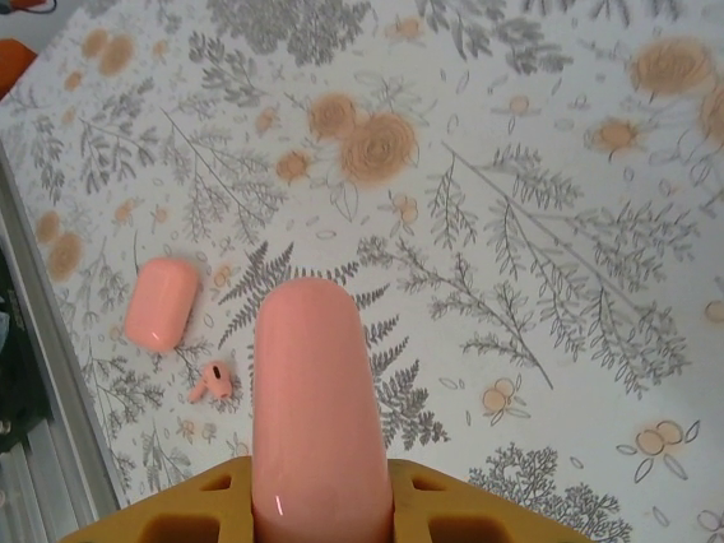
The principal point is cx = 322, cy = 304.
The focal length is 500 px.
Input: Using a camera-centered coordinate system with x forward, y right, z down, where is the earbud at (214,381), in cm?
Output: (28.8, -6.2, 4.4)
